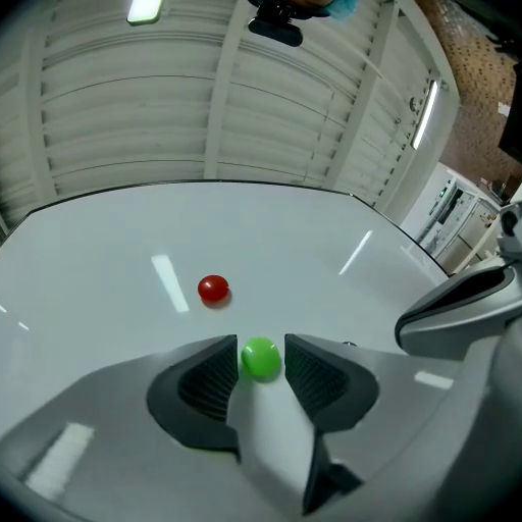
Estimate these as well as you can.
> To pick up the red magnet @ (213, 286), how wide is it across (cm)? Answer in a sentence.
The width across the red magnet @ (213, 286) works out to 2.7 centimeters.
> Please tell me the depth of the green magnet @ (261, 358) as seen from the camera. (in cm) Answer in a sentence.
The estimated depth of the green magnet @ (261, 358) from the camera is 9.7 centimeters.
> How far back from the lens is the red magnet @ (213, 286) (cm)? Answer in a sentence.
The red magnet @ (213, 286) sits 13.0 centimeters from the camera.
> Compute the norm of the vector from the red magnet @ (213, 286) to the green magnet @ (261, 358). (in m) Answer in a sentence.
A string stretched from the red magnet @ (213, 286) to the green magnet @ (261, 358) would measure 0.069 meters.
